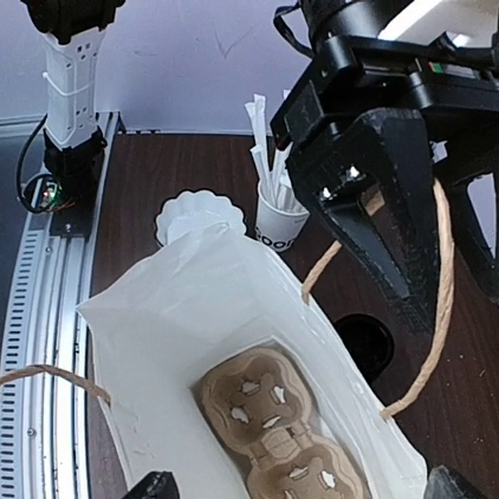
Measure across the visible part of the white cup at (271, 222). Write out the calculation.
True size ~ 6.4 cm
Opposite edges: (257, 217), (297, 233)
Apparent size = sqrt((297 - 257)**2 + (233 - 217)**2) = 43 px
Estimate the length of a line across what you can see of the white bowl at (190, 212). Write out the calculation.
True size ~ 12.8 cm
Opposite edges: (156, 220), (239, 209)
Apparent size = sqrt((239 - 156)**2 + (220 - 209)**2) = 84 px
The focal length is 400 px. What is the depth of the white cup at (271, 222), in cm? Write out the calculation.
Distance from the camera = focal length * true size / apparent size = 400 * 6.4 / 43 = 59.5 cm
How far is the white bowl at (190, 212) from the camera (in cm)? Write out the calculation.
Distance from the camera = focal length * true size / apparent size = 400 * 12.8 / 84 = 61.0 cm
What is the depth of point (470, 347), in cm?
63.2
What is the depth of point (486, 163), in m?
0.153
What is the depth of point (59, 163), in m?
0.490
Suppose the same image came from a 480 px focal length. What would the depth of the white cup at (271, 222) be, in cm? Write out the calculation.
Distance from the camera = focal length * true size / apparent size = 480 * 6.4 / 43 = 71.4 cm
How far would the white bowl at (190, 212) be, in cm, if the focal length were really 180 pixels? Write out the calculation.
Distance from the camera = focal length * true size / apparent size = 180 * 12.8 / 84 = 27.4 cm
